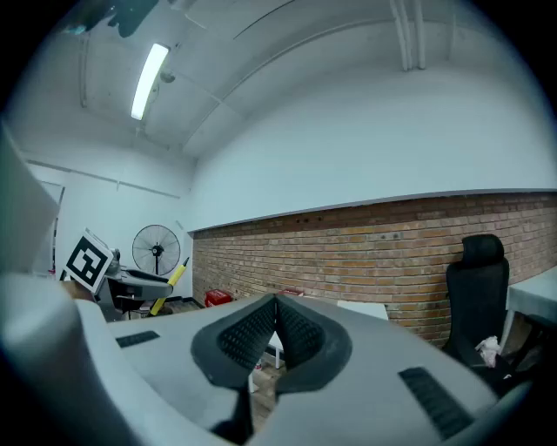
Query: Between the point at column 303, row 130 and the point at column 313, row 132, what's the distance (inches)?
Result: 4.7 in
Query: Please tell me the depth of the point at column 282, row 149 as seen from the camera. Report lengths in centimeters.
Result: 111.8 cm
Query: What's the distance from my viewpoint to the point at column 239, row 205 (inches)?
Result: 53.2 in
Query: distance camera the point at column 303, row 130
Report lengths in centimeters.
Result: 101.2 cm
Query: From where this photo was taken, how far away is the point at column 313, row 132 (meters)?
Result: 0.953 m
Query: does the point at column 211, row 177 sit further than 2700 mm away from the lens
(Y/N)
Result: N
